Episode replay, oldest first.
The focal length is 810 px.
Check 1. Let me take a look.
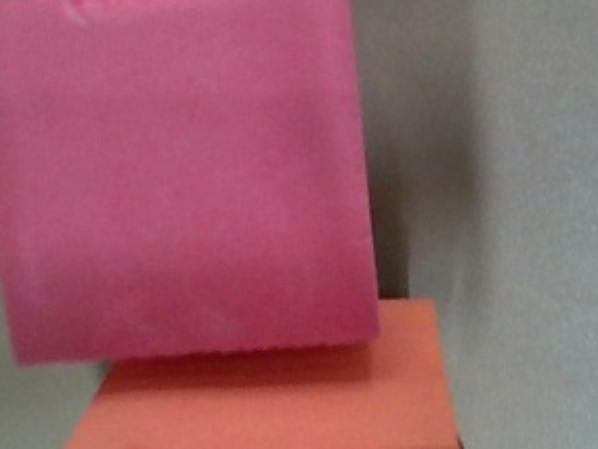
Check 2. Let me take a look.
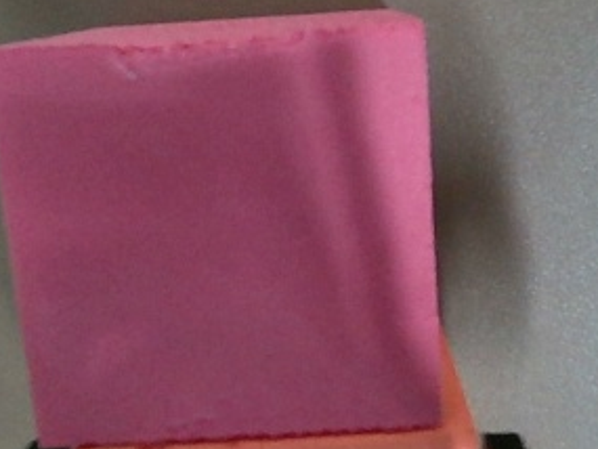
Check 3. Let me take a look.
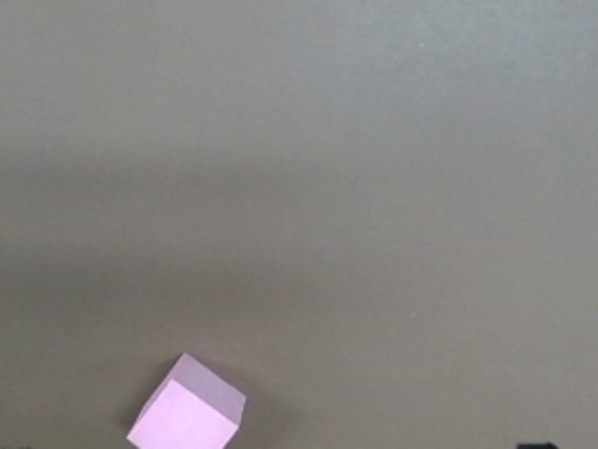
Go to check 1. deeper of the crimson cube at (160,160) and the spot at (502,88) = the spot at (502,88)
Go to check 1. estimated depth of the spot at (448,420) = 125 mm
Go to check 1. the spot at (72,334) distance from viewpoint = 133 mm
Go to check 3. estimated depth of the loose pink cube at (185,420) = 625 mm
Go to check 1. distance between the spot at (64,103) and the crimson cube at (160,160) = 17 mm
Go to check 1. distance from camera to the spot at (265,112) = 123 mm
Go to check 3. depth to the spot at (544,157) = 629 mm
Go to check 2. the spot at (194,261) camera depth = 117 mm
